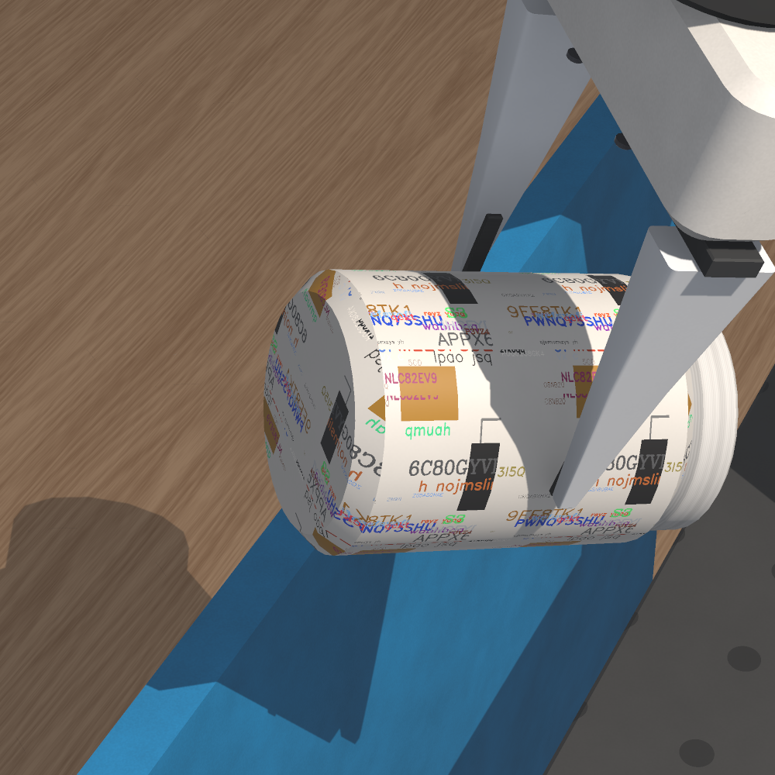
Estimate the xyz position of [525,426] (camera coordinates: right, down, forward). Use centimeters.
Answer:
(3.7, 1.1, 55.7)

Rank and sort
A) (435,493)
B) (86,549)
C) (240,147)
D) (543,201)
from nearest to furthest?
(435,493) → (543,201) → (86,549) → (240,147)

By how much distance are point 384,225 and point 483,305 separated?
1.772 metres

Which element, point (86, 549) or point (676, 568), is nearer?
point (676, 568)

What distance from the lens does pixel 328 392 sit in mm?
559

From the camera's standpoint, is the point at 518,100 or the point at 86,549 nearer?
the point at 518,100

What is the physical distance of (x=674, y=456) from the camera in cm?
57.8

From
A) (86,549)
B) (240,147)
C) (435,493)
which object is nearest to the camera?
(435,493)

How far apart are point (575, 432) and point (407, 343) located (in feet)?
0.164

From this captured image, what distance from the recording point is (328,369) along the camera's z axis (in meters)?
0.559

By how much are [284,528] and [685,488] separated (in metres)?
0.178

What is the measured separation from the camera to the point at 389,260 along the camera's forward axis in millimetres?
2282

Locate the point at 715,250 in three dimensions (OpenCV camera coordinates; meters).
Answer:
(0.077, -0.032, 0.484)

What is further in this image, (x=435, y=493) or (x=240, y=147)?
(x=240, y=147)

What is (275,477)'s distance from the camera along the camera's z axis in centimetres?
59.5

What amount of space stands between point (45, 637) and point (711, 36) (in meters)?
1.498

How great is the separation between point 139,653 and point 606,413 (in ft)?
4.545

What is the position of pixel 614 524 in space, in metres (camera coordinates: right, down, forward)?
(0.065, 0.039, 0.587)

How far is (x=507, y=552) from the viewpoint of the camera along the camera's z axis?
92.4 cm

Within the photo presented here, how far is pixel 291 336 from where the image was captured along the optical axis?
58.3 cm

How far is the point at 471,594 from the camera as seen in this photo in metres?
0.893

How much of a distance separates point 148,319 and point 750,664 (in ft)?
4.788

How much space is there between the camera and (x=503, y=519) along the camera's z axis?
1.866ft
